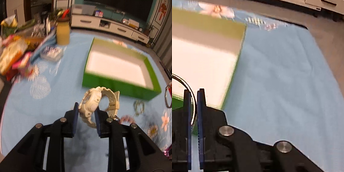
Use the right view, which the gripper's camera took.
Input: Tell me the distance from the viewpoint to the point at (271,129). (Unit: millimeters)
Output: 284 mm.
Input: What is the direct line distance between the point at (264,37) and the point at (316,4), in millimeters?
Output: 1776 mm.
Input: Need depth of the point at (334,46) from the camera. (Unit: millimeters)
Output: 1685 mm.
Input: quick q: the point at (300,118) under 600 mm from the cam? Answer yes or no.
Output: Yes.
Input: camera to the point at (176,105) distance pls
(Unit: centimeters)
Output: 19.2 cm.
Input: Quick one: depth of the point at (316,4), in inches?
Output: 75.6 in.
